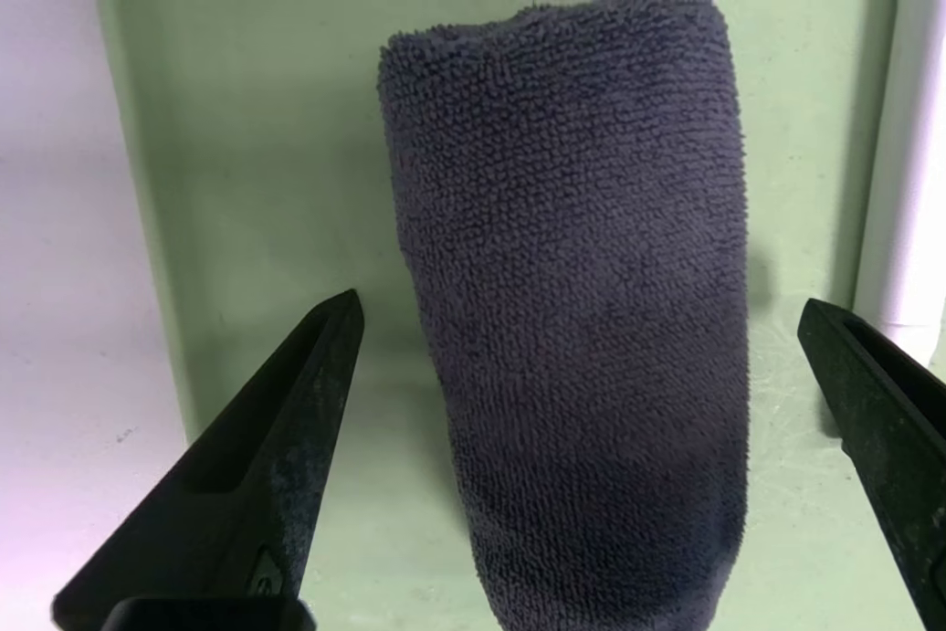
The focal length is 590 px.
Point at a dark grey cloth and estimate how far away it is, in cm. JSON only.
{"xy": [560, 108], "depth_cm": 8.3}
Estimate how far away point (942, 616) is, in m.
0.080
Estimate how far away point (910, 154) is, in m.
0.120
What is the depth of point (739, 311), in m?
0.098
